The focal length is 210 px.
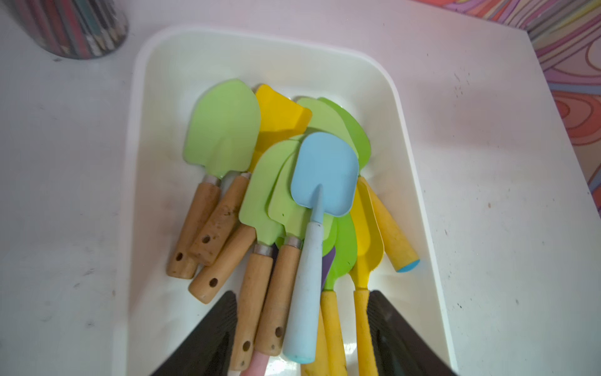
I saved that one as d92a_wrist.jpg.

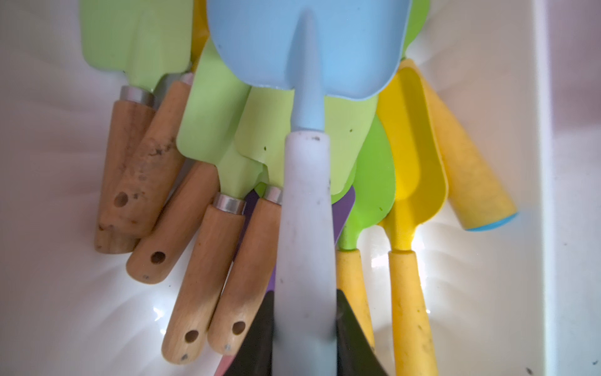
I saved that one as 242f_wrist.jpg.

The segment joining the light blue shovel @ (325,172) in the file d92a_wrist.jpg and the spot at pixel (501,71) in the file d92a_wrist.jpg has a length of 18.5 inches.
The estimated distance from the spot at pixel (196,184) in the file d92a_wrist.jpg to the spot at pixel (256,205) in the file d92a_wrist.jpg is 2.6 inches.
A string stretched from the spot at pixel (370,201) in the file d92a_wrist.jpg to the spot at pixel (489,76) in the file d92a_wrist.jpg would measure 16.0 inches.
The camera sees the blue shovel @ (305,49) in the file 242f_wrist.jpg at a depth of 3.4 inches.
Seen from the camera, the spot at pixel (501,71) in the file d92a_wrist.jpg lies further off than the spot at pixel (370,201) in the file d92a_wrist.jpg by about 7.8 inches.
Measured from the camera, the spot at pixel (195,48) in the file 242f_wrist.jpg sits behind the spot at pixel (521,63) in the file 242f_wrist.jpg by 1.0 inches.
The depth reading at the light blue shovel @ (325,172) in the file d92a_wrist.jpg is 8.9 inches.
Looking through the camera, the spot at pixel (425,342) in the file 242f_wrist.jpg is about 5.0 inches away.
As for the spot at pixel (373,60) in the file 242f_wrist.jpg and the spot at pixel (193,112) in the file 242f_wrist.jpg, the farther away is the spot at pixel (193,112) in the file 242f_wrist.jpg.
